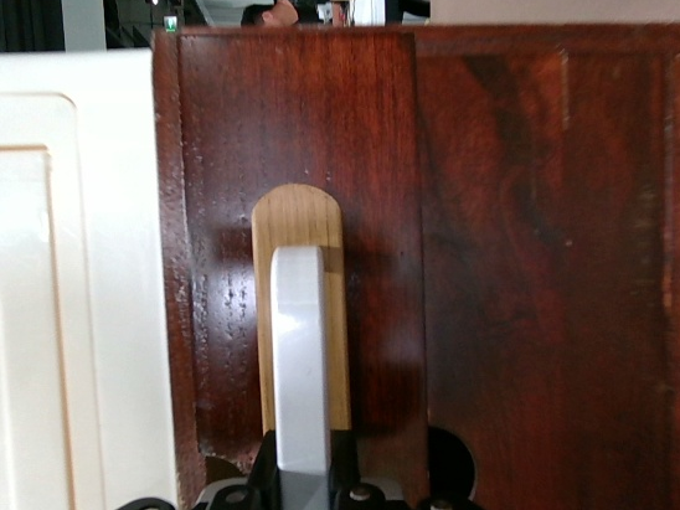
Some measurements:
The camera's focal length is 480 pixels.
How long would a straight line from the point at (x=354, y=309) to the point at (x=268, y=474) be, in centimetres?
=> approx 7 cm
How do the point at (x=614, y=500) and the point at (x=328, y=474) compare, which is closer to the camera?
=> Looks like the point at (x=328, y=474).
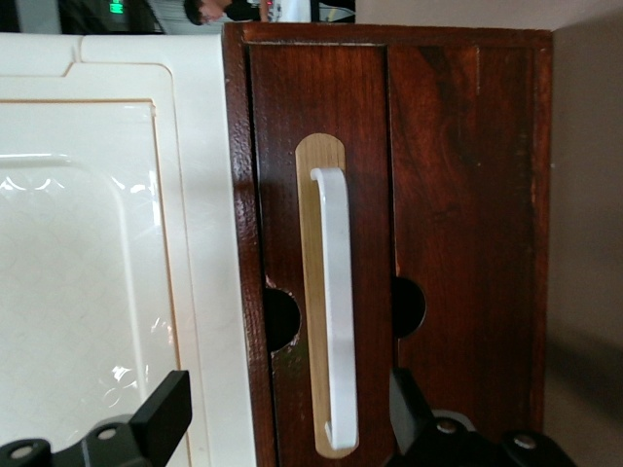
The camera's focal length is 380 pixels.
How long would a straight line from the point at (x=90, y=241) to the point at (x=12, y=197) be, in centimetres?
=> approx 4 cm
How do the point at (x=555, y=89) and the point at (x=180, y=46) compare, which is closer to the camera?
=> Looks like the point at (x=180, y=46).
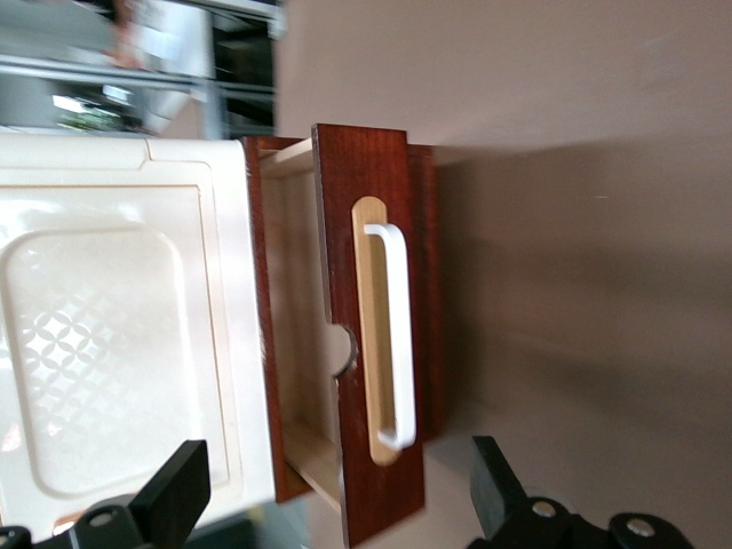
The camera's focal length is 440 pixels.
How long would a straight line from the point at (x=97, y=396) to the point at (x=498, y=312) be, in centimetres?
=> approx 35 cm
How do the point at (x=97, y=396) and the point at (x=498, y=312) compare, which is closer to the camera?
=> Looks like the point at (x=97, y=396).
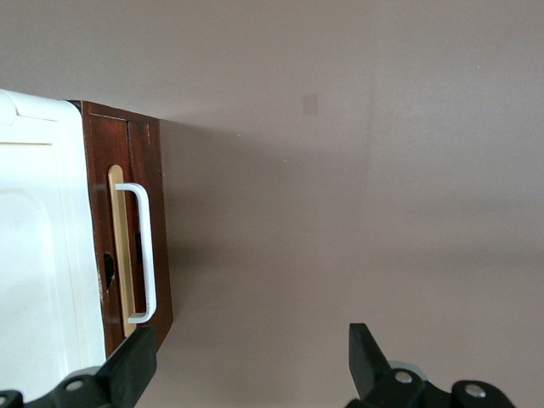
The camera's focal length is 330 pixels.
How long would a straight line from the point at (x=82, y=180) to the point at (x=415, y=336) be, in centimetres?
=> approx 56 cm
How do the point at (x=61, y=38) and the point at (x=42, y=376) compare, which is closer to the camera?
=> Looks like the point at (x=42, y=376).
